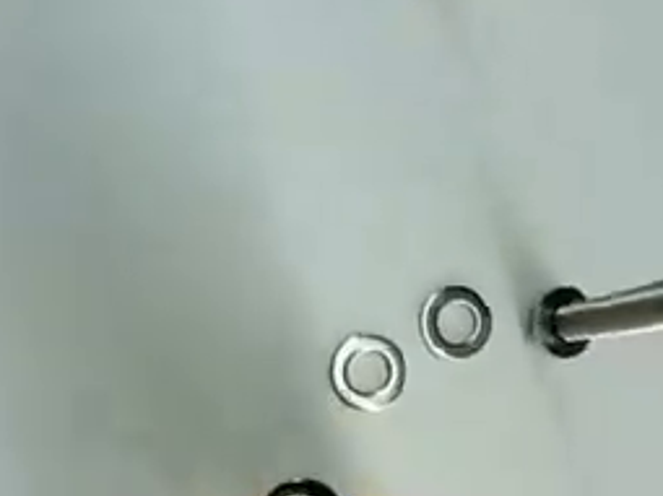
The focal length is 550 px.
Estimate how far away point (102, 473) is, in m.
0.133
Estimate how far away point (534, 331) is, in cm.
14.0
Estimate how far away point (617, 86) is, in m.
0.156
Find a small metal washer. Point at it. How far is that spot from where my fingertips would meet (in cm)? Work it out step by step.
Where the fingertips would meet: at (326, 488), depth ~ 12.8 cm
Small metal washer: at (360, 344), depth ~ 14.0 cm
Forward = object depth - fingertip depth = 14.0 - 12.8 = 1.2 cm
Right of the fingertips ~ 0.9 cm
Down from the fingertips ~ -3.5 cm
Straight-line distance = sqrt(forward**2 + right**2 + down**2) = sqrt(1.2**2 + 0.9**2 + (-3.5)**2) = 3.8 cm
